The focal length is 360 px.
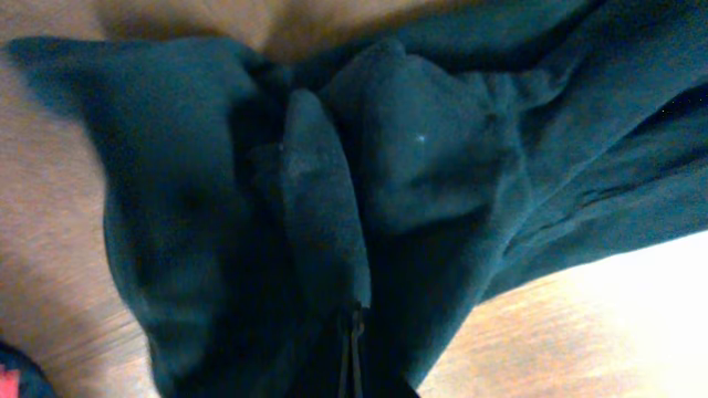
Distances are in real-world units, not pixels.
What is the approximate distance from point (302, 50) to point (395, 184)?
0.06 metres

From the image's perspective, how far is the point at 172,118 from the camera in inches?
5.61

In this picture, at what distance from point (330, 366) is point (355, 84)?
97 mm

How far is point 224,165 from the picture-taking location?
150mm

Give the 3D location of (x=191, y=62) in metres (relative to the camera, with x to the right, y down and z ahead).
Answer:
(-0.062, -0.052, 0.134)

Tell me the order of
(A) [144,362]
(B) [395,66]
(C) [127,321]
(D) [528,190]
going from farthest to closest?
(A) [144,362]
(C) [127,321]
(D) [528,190]
(B) [395,66]

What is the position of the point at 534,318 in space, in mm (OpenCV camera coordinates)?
(109, 73, 218)

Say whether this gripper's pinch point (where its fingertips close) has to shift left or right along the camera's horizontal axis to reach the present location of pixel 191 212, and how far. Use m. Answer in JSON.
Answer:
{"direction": "left", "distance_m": 0.070}

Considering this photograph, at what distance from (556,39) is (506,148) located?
4.4cm

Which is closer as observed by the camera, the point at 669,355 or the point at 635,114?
the point at 635,114

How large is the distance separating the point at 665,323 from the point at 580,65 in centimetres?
18.8

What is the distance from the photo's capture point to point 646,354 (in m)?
0.24

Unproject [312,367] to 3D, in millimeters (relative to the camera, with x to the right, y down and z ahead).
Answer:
(-8, 30, 64)

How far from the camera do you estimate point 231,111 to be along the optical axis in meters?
0.14

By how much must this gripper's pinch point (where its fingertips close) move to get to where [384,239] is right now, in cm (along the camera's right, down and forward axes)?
(1.3, -1.8, 5.1)

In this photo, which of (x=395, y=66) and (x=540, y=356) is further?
(x=540, y=356)

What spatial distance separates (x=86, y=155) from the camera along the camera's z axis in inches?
6.37

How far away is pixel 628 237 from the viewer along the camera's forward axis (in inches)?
6.77

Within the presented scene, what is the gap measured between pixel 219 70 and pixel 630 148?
0.17 m

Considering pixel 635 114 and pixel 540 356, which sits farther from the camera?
pixel 540 356

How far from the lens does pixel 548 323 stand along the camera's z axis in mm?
220

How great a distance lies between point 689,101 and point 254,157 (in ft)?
0.57

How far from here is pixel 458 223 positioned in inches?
5.66

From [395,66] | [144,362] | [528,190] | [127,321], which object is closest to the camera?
[395,66]

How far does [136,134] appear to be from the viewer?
0.479ft

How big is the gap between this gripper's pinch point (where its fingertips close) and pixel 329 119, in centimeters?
7.2

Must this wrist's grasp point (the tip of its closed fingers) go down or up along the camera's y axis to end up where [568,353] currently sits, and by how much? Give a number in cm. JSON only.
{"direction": "down", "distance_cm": 6.8}
